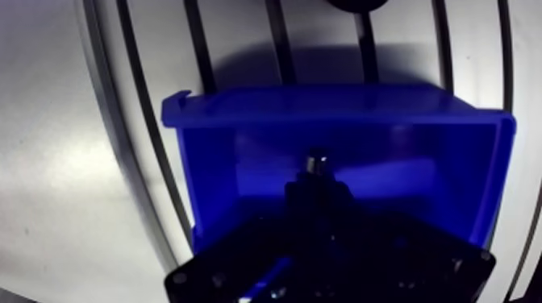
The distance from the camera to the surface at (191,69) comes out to 19 cm.
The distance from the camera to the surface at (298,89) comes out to 17 cm.
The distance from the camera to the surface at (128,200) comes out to 23 cm.
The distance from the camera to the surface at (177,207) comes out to 24 cm.
